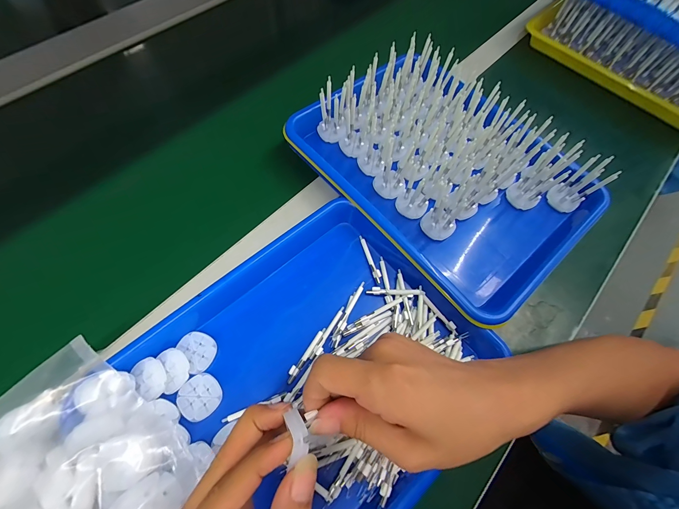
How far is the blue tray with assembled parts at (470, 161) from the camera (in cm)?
35.1
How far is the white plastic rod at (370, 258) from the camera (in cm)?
32.4
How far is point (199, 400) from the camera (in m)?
0.261
